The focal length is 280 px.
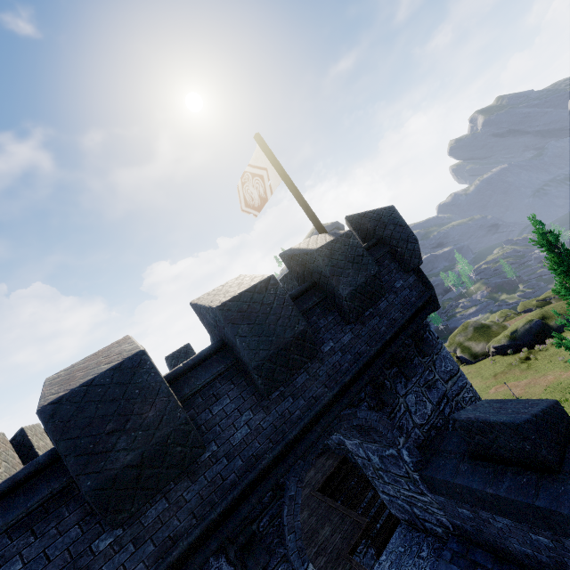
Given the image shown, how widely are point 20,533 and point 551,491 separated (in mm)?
7413

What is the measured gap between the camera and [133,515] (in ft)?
12.2

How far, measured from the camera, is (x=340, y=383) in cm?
585

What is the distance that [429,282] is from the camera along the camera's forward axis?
799 centimetres

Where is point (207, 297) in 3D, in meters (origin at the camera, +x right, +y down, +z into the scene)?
(-1.54, 0.25, 5.62)

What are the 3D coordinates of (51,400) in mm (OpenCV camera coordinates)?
(-2943, 1452, 3588)

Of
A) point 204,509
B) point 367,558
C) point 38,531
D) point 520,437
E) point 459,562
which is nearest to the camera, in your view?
point 38,531

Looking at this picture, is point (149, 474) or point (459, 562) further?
point (459, 562)

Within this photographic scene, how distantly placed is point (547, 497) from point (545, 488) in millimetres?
160

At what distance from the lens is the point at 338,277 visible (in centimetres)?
616

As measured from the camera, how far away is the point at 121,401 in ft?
12.6

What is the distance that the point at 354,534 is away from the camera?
28.0ft

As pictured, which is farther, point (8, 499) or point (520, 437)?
point (520, 437)

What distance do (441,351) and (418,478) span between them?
336 cm

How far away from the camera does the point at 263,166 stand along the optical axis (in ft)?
30.7

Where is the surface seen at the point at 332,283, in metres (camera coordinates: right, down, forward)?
(1.03, -0.03, 6.14)

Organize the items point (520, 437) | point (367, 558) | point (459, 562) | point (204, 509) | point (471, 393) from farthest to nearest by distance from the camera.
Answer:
point (367, 558)
point (471, 393)
point (459, 562)
point (520, 437)
point (204, 509)

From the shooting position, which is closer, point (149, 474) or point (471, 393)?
point (149, 474)

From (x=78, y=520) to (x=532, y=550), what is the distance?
7.19m

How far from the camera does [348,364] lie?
6141 mm

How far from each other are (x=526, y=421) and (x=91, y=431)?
6529 mm

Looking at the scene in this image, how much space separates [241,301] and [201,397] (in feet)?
5.66

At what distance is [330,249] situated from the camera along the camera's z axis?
6.34m
